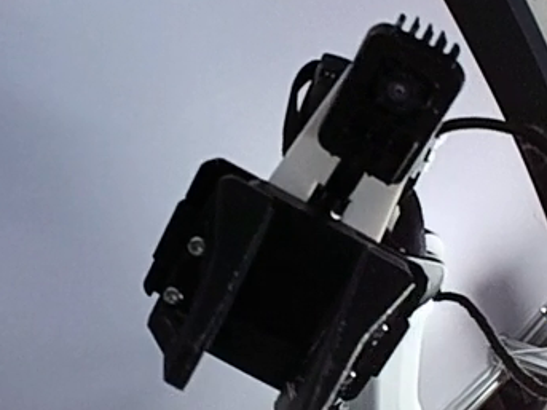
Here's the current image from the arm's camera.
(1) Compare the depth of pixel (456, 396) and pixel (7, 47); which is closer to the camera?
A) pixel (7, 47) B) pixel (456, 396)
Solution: A
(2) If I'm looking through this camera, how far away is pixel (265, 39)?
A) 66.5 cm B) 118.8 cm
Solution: A
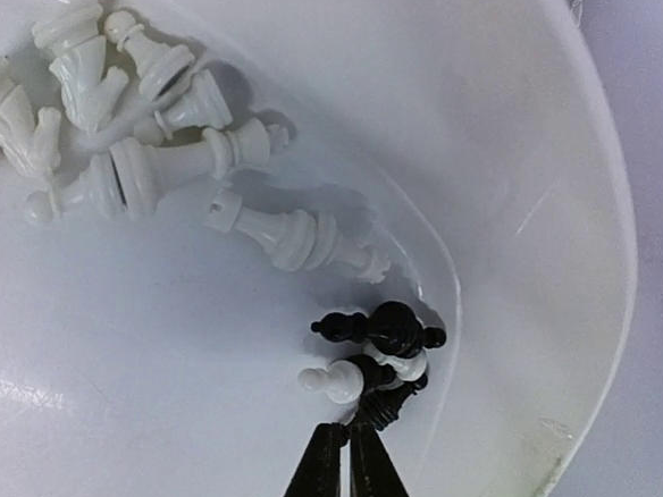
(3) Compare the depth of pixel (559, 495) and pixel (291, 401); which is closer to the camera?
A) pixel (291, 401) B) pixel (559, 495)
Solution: A
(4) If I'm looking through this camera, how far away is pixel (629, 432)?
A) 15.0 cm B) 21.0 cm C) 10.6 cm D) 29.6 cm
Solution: A
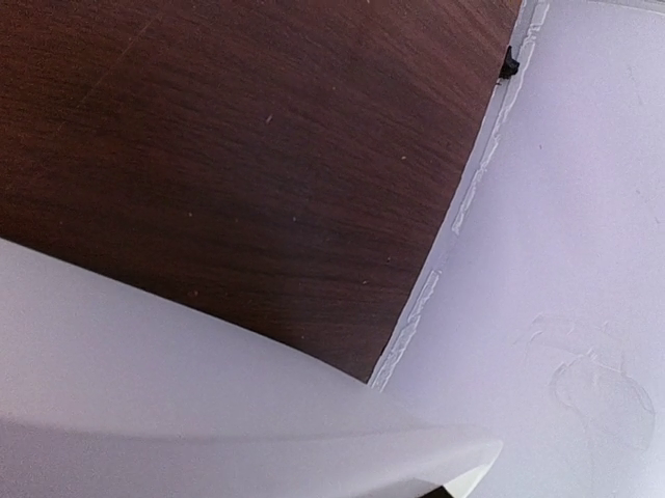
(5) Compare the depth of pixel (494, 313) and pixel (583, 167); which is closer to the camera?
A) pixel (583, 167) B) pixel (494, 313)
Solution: A
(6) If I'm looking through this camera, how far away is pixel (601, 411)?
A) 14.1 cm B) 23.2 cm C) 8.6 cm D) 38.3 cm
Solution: A
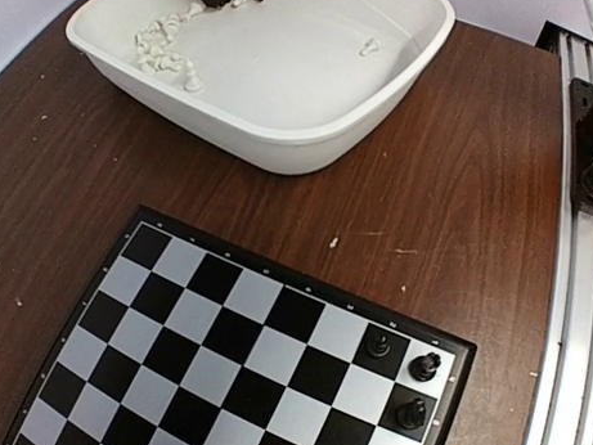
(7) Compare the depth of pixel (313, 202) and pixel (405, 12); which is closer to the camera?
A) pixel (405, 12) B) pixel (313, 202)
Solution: B
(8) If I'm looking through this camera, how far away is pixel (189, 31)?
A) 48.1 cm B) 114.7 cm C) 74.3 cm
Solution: A
